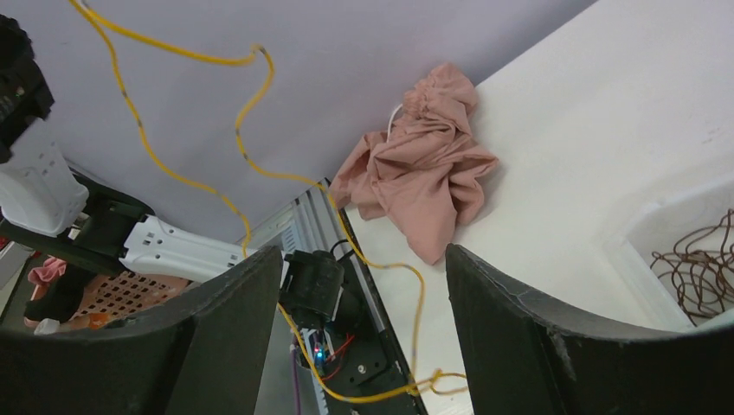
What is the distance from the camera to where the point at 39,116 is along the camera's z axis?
11.30 inches

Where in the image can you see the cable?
(186, 179)

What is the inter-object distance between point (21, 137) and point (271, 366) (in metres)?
0.440

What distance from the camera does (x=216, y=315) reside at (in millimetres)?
85

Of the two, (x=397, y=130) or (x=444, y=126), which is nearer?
(x=444, y=126)

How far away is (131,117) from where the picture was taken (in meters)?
0.588

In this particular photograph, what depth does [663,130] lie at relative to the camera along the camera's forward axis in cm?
46.9

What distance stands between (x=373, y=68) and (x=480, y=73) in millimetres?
223

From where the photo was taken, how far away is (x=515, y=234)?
1.628 feet

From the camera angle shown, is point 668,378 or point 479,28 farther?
point 479,28

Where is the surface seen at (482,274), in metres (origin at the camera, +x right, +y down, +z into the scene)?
(0.034, 0.019, 0.107)

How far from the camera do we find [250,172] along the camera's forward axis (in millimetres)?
719

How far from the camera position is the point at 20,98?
259 millimetres

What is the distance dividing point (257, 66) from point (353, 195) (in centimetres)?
26.0

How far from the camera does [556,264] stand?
44.8cm

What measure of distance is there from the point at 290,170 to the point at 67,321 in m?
0.480

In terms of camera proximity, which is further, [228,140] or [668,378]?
[228,140]

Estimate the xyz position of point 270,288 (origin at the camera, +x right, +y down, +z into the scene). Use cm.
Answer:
(-3.3, 2.8, 13.1)
